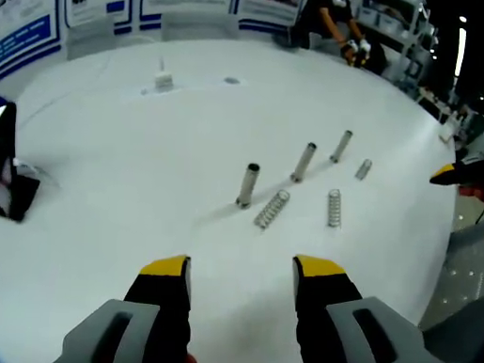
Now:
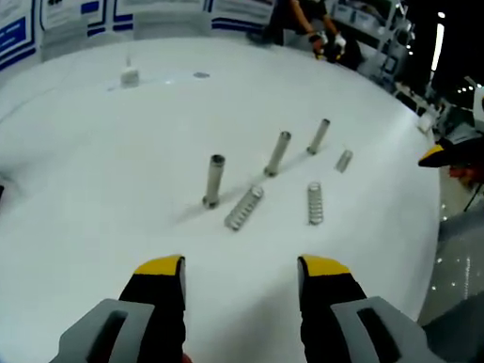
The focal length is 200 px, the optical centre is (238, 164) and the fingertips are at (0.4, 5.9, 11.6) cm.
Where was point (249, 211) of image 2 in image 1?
[276, 212]
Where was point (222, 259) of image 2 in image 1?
[249, 253]
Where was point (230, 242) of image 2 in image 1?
[258, 239]
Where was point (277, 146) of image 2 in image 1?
[303, 155]
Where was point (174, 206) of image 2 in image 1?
[206, 207]
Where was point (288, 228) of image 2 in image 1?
[309, 230]
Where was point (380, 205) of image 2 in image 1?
[394, 213]
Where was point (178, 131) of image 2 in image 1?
[212, 137]
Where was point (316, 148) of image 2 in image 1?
[338, 156]
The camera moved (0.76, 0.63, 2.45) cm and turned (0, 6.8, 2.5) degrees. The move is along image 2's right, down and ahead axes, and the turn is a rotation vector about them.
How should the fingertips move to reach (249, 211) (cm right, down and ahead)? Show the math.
In image 1: (276, 212)
Lens distortion: small
Corrected for the turn = (276, 212) rotated by (0, -6.8, -2.5) degrees = (254, 210)
Parallax in x = 254 − 249 = 5 px, too small to triangulate
Estimated depth ≈ 18.9 cm
Right of the camera = (x − centre x) × depth ÷ focal length = (249 − 238) × 18.9 ÷ 200 = 1.0 cm
Down from the camera = (y − centre y) × depth ÷ focal length = (211 − 164) × 18.9 ÷ 200 = 4.4 cm
Offset = (right, down, depth) − fingertips = (1.0, 4.4, 18.9) − (0.4, 5.9, 11.6) = (0.6, -1.5, 7.3) cm
Would the fingertips close on that exact spot? no
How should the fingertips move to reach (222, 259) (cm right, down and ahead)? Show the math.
In image 1: (249, 253)
Lens distortion: small
Corrected for the turn = (249, 253) rotated by (0, -6.8, -2.5) degrees = (229, 253)
Parallax in x = 229 − 222 = 7 px, too small to triangulate
Estimated depth ≈ 15.2 cm
Right of the camera ≈ -1.3 cm
Down from the camera ≈ 7.8 cm
Offset = (right, down, depth) − fingertips = (-1.3, 7.8, 15.2) − (0.4, 5.9, 11.6) = (-1.7, 1.9, 3.6) cm
Would the fingertips close on that exact spot? no
